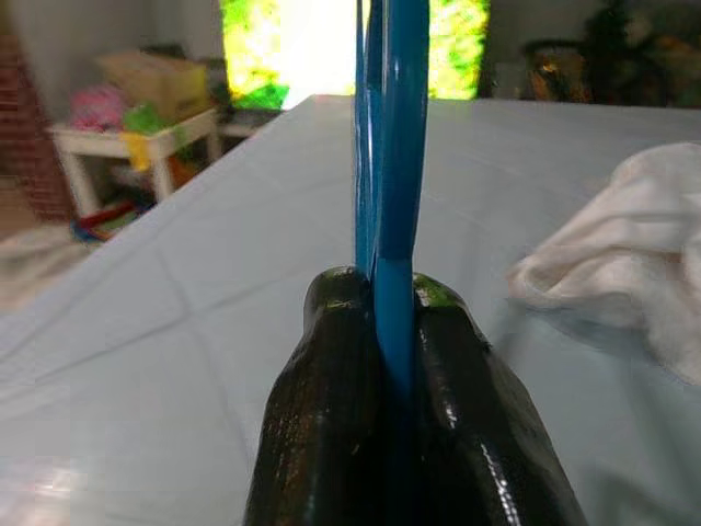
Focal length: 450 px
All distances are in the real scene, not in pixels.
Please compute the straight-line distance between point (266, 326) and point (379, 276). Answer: Around 18.2 cm.
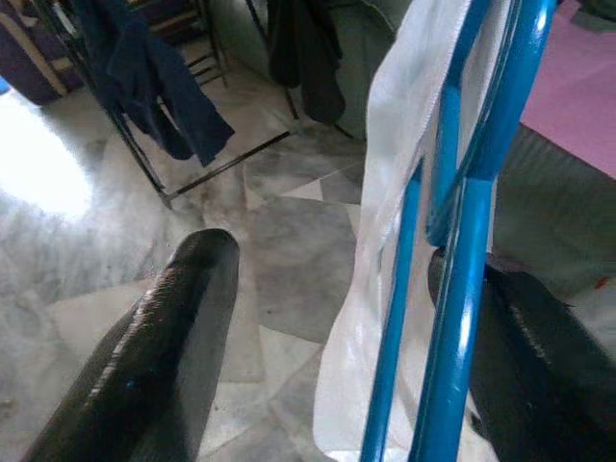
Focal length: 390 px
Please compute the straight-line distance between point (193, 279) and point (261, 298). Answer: Around 97.8 cm.
